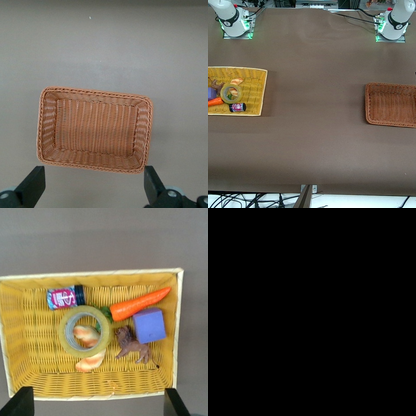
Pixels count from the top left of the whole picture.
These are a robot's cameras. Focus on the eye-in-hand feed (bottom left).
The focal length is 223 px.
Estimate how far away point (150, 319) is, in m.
0.48
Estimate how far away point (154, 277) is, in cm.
47.1
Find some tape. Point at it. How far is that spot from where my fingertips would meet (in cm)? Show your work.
Where the fingertips would meet: pixel (101, 393), depth ≈ 16.4 cm
Tape: pixel (64, 332), depth ≈ 47.8 cm
Forward = object depth - fingertip depth = 47.8 - 16.4 = 31.4 cm
Right of the fingertips ≈ -9.9 cm
Down from the fingertips ≈ -1.5 cm
Distance = sqrt(forward^2 + right^2 + down^2) = sqrt(31.4^2 + (-9.9)^2 + (-1.5)^2) = 33.0 cm
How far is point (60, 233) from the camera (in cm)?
48.8
